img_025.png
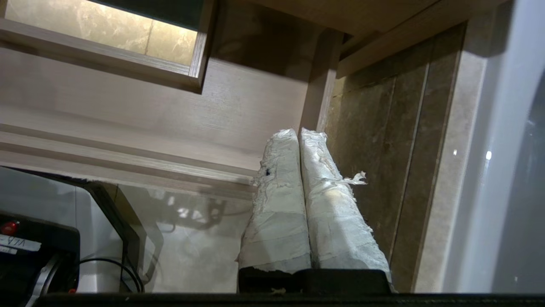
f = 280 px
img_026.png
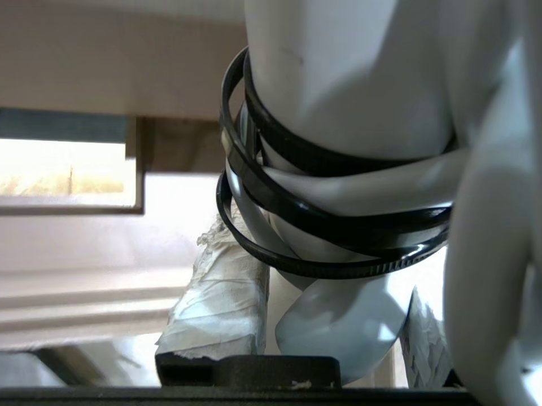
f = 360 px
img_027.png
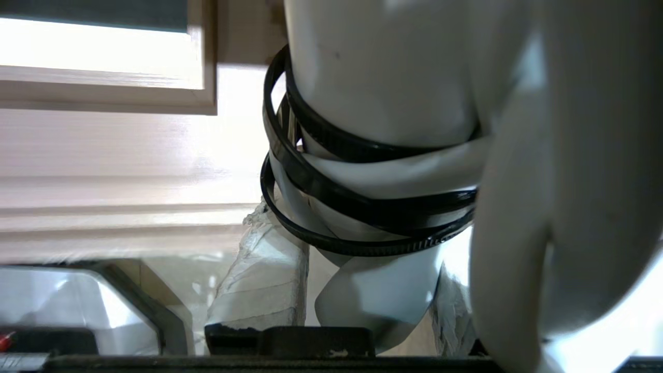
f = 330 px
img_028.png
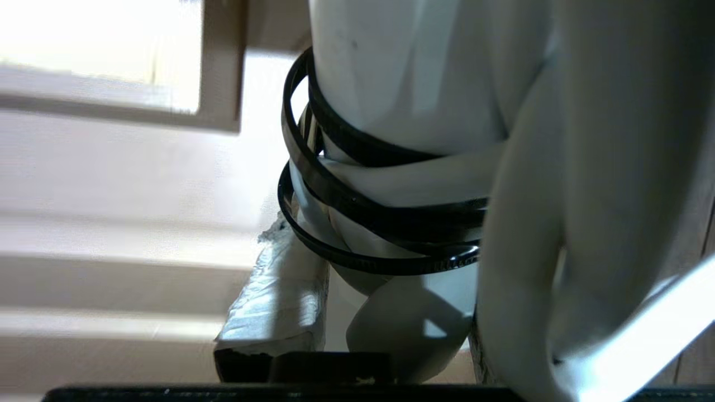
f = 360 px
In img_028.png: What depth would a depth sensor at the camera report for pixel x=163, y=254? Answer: I'd say 0.352 meters.
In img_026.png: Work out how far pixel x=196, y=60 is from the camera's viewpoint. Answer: Looks like 0.321 meters.
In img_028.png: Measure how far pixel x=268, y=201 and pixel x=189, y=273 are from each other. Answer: Around 0.107 meters.
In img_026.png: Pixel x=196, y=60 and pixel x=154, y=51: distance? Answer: It comes to 0.035 meters.
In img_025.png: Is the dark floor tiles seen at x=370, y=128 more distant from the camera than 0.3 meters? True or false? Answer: true
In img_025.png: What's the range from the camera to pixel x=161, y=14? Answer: About 0.547 meters.
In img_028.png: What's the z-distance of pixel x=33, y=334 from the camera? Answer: It's roughly 0.279 meters from the lens.
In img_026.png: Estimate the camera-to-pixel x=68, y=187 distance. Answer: The camera is 0.648 meters from pixel x=68, y=187.
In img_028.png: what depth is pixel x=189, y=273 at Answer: Approximately 0.355 meters.
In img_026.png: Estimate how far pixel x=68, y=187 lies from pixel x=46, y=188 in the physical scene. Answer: Roughly 0.035 meters in a straight line.
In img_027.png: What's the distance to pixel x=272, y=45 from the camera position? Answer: 0.535 meters.
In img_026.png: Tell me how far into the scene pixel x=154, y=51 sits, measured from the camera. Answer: It's roughly 0.305 meters from the lens.
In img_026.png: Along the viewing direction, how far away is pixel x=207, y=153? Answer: 0.710 meters from the camera.
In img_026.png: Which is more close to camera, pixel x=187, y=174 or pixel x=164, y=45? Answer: Going with pixel x=164, y=45.
